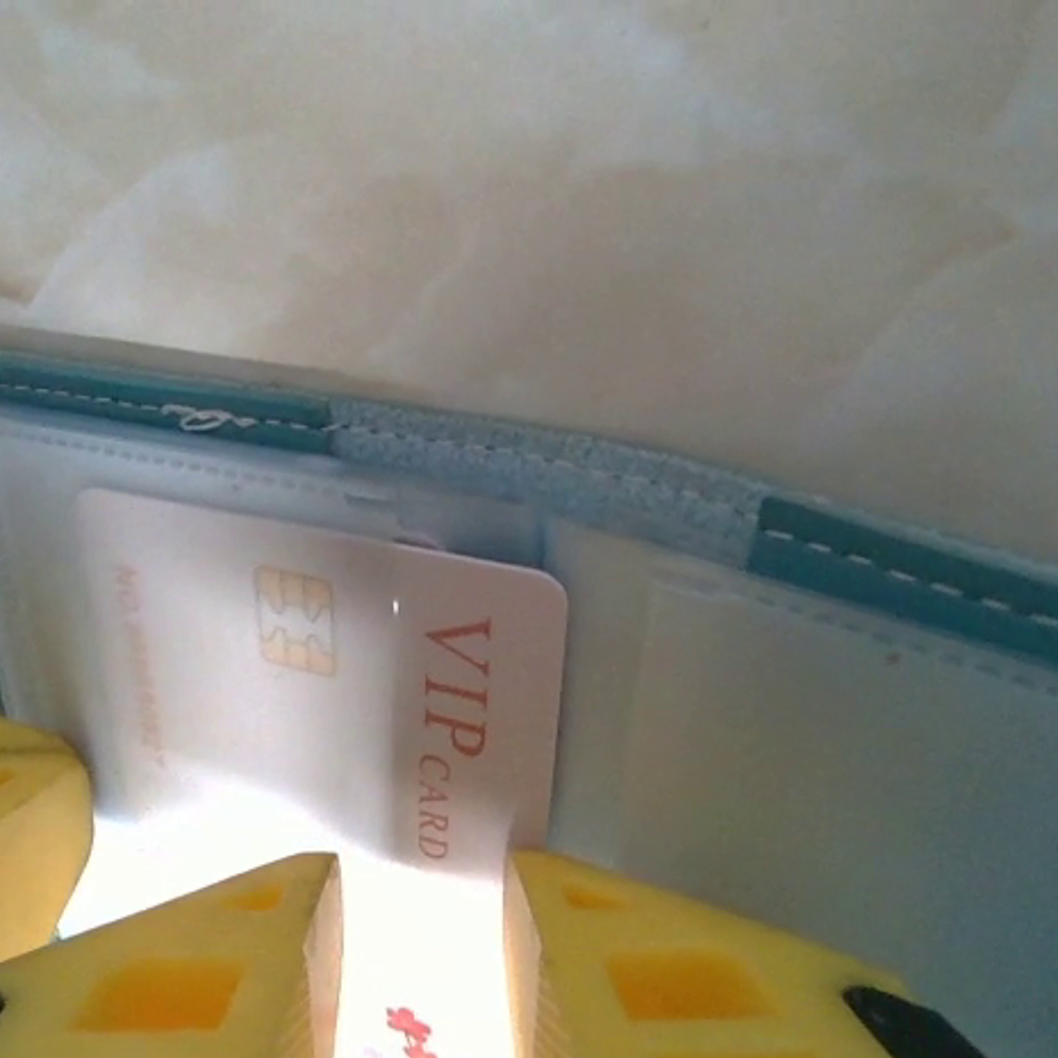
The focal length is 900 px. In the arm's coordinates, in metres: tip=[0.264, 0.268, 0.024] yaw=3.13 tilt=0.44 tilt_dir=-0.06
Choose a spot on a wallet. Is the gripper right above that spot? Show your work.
Wallet: pixel (856, 729)
Where the gripper would land: (444, 862)
Offset right in the image ≈ 0.037 m
Offset up in the image ≈ 0.024 m
Image right, in the arm's axes = (cos(yaw), sin(yaw)) = (cos(3.13), sin(3.13)) = (-1.000, 0.012)
Image up, in the arm's axes = (-sin(yaw), cos(yaw)) = (-0.012, -1.000)
Move = offset right × image right + offset up × image up = 0.037 × (-1.000, 0.012) + 0.024 × (-0.012, -1.000) = (-0.037, -0.024) m
Goal = tip + move = (0.264, 0.268) + (-0.037, -0.024) = (0.227, 0.244) m
Distance to move = √((-0.037)² + (-0.024)²) = 0.044 m
Lined up (within 0.02 m)? 0.044 ≥ 0.02, so no
